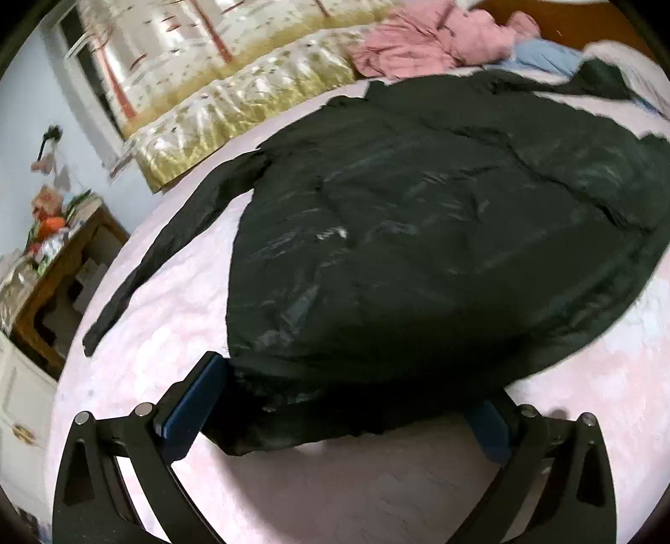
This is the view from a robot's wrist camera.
The spot at [176, 291] is at a depth of 24cm.
Along the camera's viewing axis, the spot at [182, 261] is 29cm out.
In the depth comparison of the spot at [313, 381] and the spot at [139, 211], the closer one is the spot at [313, 381].
Of the spot at [543, 389] and the spot at [201, 164], the one with the larger depth is the spot at [201, 164].
The distance from the camera to the spot at [164, 324] is 20cm.
The Euclidean distance from the spot at [313, 381] to the spot at [182, 261] measures 27cm.
The 3D distance between the spot at [164, 324] and the spot at [201, 164] comes to 108cm.
